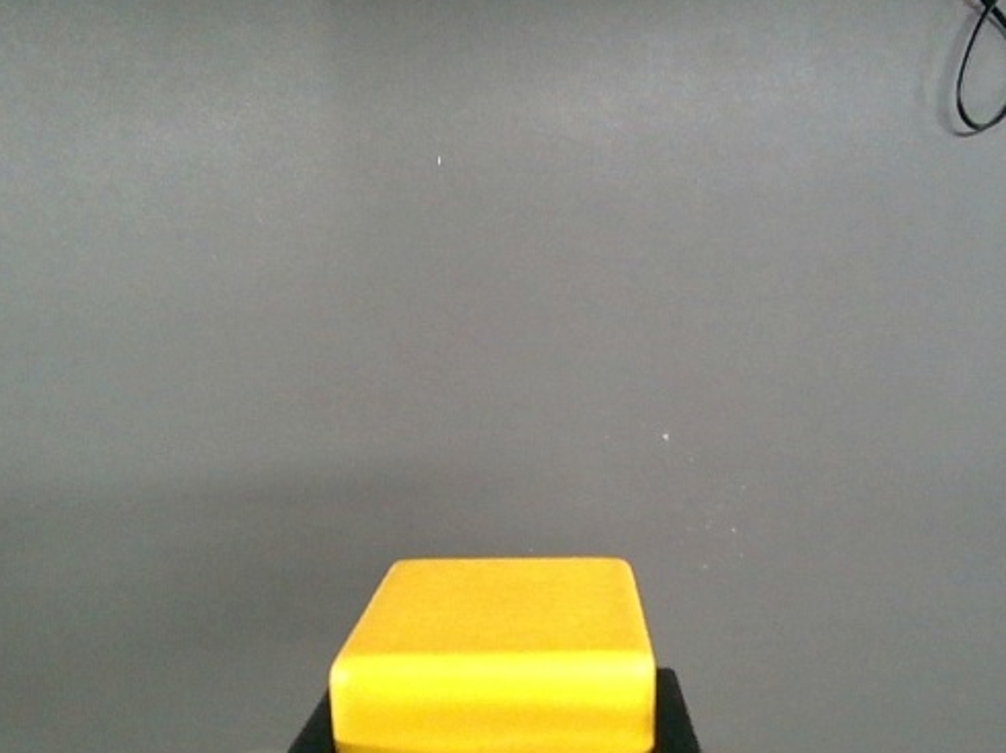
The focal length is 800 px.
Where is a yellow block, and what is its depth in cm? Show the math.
Location: (492, 682)
Endpoints: (338, 743), (651, 743)
Apparent size = 651 − 338 = 313 px
Actual size ≈ 4.6 cm
Depth = focal length × actual size / apparent size = 800 × 4.6 / 313 = 11.8 cm
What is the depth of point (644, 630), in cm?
12.6
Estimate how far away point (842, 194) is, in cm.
51.4
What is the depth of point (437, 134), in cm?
50.0
